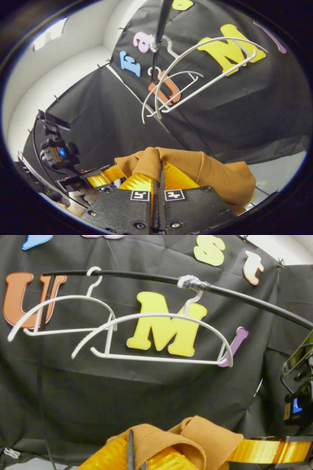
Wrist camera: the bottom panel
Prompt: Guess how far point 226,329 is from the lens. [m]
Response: 0.816

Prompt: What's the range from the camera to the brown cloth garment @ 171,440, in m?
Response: 0.101

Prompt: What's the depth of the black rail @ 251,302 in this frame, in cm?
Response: 25.0

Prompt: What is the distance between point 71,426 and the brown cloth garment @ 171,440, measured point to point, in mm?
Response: 883

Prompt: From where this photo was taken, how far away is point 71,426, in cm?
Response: 74.6

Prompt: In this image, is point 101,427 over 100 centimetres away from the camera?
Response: No.

